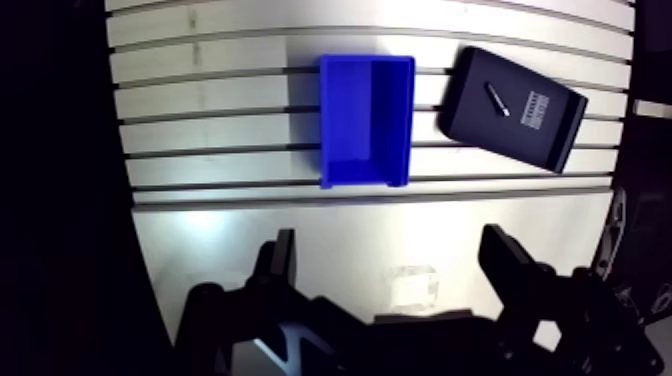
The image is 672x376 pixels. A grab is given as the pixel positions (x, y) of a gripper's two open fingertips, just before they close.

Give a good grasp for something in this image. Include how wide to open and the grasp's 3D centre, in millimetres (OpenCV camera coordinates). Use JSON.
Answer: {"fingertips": [[306, 99], [337, 111]], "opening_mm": 38, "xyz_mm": [1, -98, 431]}

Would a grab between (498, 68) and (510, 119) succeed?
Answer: No

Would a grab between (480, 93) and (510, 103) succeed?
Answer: No

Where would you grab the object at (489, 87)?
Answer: [[485, 104], [504, 91]]

